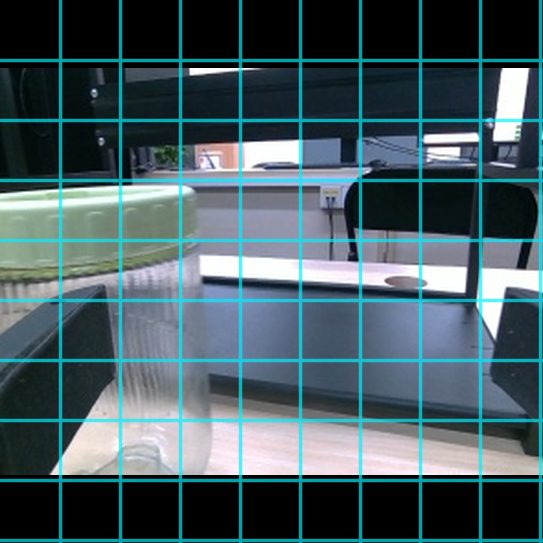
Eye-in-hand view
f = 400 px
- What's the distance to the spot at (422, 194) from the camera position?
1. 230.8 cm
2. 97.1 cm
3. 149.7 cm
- 2
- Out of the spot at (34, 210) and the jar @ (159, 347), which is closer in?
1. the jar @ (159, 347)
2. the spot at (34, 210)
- 2
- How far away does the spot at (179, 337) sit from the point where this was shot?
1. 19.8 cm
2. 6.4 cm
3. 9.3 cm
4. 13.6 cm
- 4
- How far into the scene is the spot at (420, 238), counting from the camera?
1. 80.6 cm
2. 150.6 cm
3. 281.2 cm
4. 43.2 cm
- 2
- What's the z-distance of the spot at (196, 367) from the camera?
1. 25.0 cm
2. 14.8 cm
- 2
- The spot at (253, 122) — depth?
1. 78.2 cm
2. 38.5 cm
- 2
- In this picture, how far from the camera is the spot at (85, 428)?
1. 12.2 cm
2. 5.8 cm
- 1
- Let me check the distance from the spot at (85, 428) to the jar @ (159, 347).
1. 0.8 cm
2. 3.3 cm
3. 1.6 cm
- 2
